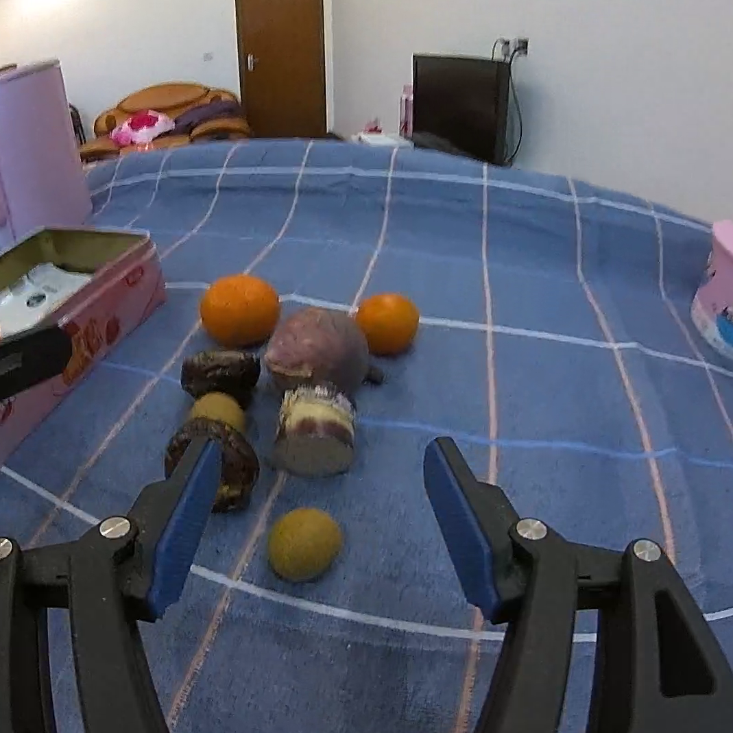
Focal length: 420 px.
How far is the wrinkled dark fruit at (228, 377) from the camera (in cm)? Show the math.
Real span ~ 3.5 cm
Opposite edges: (182, 367), (256, 383)
Span in pixels = sqrt((256 - 182)**2 + (383 - 367)**2) = 76 px
Distance = focal length * real span / span in pixels = 420 * 3.5 / 76 = 19.3 cm
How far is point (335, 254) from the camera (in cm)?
33.3
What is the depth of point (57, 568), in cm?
6.0
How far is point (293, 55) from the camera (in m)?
3.57
